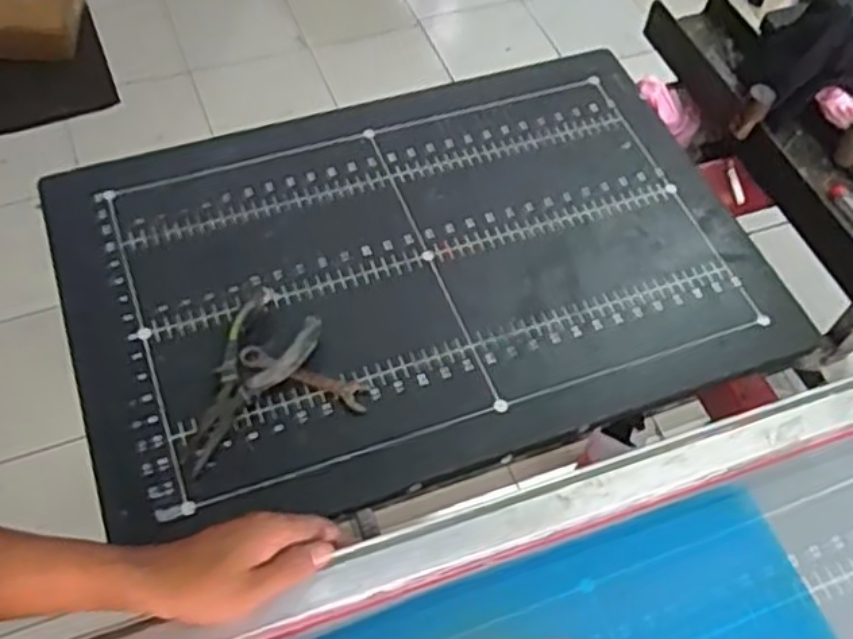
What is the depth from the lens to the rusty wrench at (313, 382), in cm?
67.8
